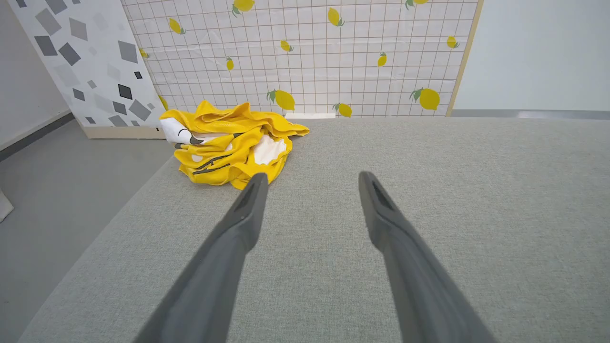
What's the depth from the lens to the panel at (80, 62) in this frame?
Around 96.5 centimeters.
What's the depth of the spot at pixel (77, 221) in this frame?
Around 78.9 centimeters.
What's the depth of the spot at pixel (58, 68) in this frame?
Around 99.2 centimeters.
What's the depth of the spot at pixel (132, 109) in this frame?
Around 109.0 centimeters.
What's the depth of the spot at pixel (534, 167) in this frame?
Around 30.6 centimeters.
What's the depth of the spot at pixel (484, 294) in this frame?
Around 19.1 centimeters.
